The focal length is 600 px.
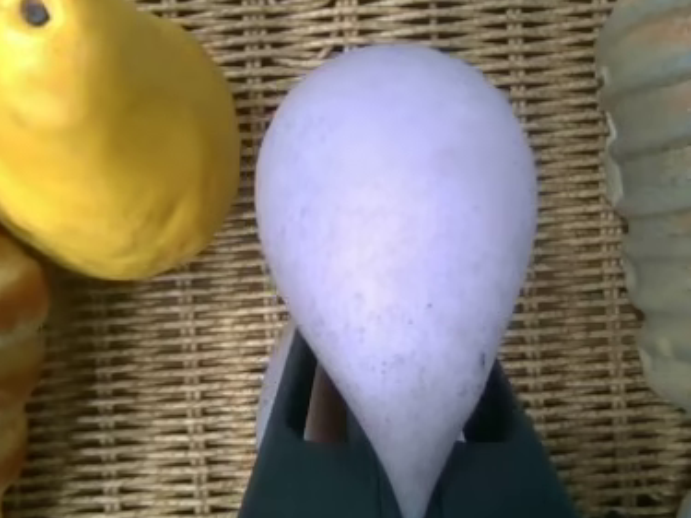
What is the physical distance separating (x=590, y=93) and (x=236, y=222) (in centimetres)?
12.7

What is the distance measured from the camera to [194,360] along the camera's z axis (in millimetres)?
196

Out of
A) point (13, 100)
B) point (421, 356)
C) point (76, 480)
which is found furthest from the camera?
point (76, 480)

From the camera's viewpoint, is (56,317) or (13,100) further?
(56,317)

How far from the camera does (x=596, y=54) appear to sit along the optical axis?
194 mm

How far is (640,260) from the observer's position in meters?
0.181

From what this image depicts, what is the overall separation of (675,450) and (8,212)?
0.704 ft

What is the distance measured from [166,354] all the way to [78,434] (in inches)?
1.54

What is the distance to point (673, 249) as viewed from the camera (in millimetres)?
171

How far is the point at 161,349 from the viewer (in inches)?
7.70

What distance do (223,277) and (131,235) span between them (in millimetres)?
53

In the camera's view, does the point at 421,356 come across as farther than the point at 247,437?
No

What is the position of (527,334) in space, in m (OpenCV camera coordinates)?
(0.061, 0.025, 0.200)

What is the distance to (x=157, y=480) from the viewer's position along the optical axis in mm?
193

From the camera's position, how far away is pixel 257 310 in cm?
19.8

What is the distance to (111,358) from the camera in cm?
19.5

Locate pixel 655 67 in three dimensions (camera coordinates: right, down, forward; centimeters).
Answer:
(8.7, -5.4, 17.2)

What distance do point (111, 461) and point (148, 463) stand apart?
12 millimetres

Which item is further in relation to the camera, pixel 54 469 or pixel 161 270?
pixel 54 469

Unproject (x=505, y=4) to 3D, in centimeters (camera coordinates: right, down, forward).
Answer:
(5.4, -8.5, 20.5)

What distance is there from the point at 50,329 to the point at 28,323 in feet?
0.163

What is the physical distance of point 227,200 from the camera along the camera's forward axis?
0.167m

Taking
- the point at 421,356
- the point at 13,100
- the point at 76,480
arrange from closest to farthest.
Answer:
1. the point at 421,356
2. the point at 13,100
3. the point at 76,480
